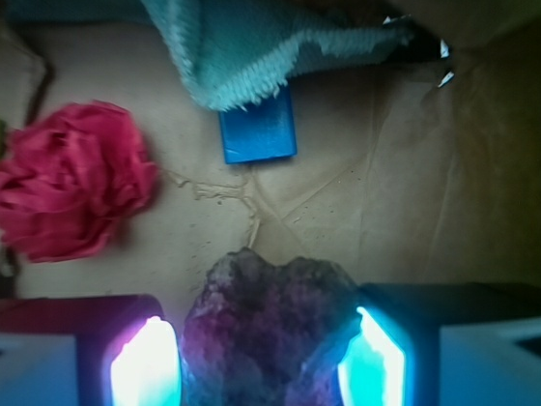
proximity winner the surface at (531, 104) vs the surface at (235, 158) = surface at (531, 104)
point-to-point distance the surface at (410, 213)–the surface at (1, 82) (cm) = 19.5
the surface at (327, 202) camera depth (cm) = 15.7
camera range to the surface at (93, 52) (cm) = 13.9
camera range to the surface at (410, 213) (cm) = 14.9
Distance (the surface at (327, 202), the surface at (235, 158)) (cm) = 5.2
